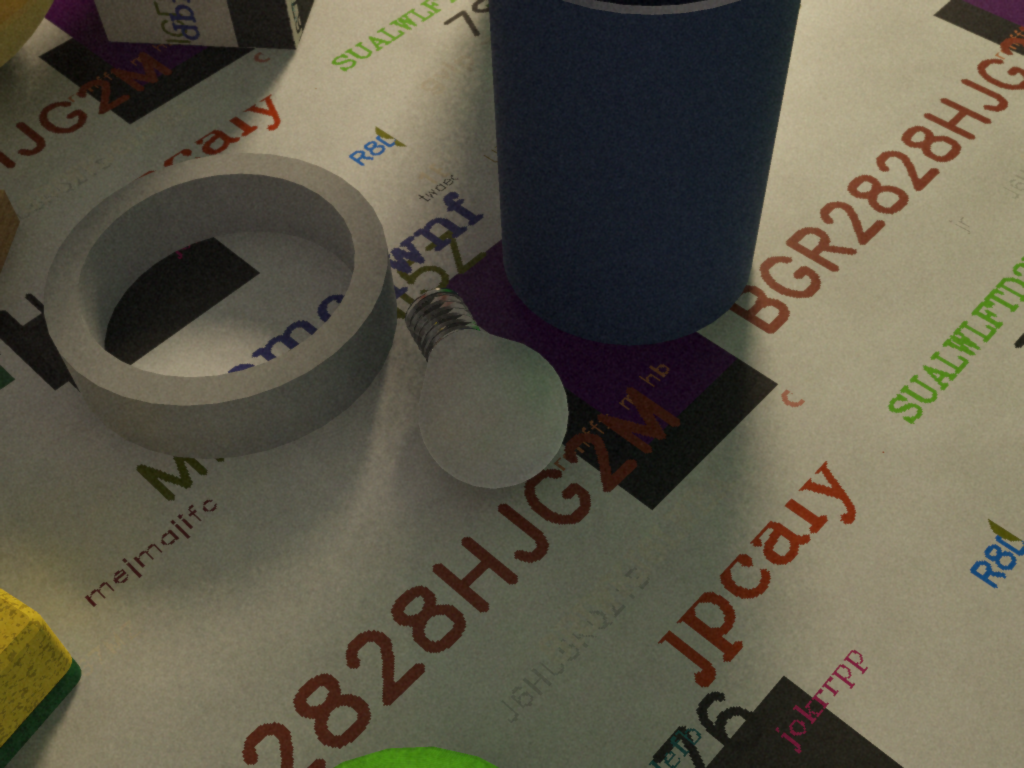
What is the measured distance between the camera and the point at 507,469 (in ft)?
0.94

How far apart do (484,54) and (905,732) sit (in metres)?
0.27

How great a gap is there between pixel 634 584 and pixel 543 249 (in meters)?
0.09

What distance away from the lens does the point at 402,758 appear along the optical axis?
21.1cm

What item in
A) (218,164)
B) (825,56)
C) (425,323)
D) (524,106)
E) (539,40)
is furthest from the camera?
(825,56)

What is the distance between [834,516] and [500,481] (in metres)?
0.09

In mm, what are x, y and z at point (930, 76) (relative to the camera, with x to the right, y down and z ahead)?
(142, -105, 403)

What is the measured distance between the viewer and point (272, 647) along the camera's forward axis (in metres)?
0.28

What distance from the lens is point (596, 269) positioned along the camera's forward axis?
31.4 cm

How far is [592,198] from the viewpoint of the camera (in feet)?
0.96

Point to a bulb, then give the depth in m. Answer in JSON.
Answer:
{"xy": [483, 397], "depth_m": 0.281}

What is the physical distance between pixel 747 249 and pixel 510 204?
6.7 centimetres

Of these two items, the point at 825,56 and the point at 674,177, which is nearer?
the point at 674,177

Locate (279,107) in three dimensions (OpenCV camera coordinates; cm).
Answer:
(-7.9, -9.4, 40.4)

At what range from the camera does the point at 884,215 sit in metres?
0.36

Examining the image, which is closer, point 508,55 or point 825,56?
point 508,55

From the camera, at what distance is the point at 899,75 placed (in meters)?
0.40

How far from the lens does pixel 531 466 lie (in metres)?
0.29
